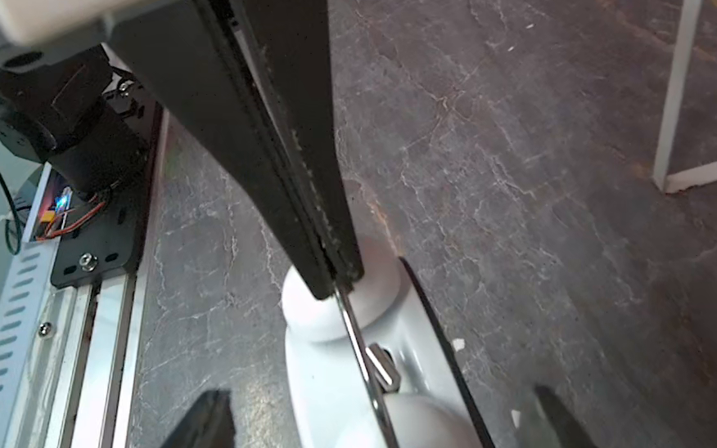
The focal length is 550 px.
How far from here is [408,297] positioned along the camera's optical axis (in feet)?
0.553

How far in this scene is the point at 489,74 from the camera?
0.439 metres

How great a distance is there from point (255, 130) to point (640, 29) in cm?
40.8

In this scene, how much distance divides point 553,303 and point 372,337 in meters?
0.210

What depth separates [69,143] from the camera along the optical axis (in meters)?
0.423

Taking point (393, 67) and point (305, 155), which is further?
point (393, 67)

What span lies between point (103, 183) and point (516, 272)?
1.110ft

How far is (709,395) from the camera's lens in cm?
29.9

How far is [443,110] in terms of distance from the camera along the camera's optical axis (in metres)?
0.435

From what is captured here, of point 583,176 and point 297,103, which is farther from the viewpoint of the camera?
point 583,176

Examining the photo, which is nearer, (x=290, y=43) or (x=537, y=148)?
(x=290, y=43)

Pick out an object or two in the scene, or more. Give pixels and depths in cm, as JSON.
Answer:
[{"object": "held clock", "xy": [349, 419], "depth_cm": 15.3}]

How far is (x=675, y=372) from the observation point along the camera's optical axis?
30.8 cm

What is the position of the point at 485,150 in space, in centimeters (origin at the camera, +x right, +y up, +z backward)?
(9.5, 5.3, -40.6)

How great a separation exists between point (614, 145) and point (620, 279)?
0.093 metres

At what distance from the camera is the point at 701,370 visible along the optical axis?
305 millimetres

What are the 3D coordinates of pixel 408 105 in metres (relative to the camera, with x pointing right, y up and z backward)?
(0.042, 0.094, -0.447)

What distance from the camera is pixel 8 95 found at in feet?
1.185
